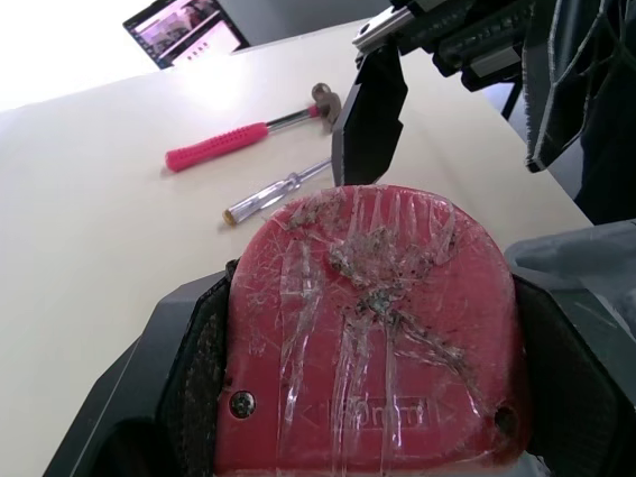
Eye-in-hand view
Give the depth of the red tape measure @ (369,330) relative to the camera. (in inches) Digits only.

3.2

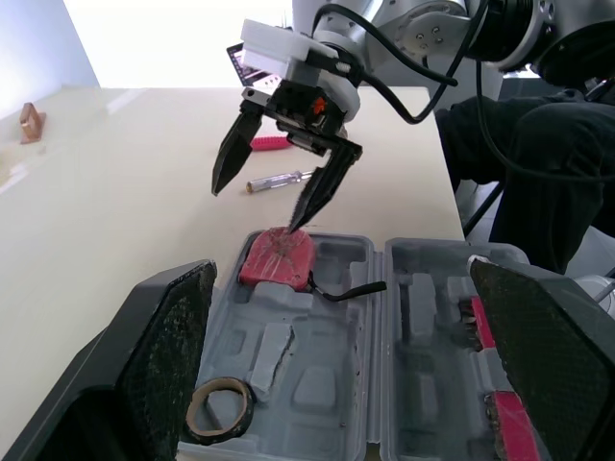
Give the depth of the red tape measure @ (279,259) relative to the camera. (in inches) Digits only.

12.8

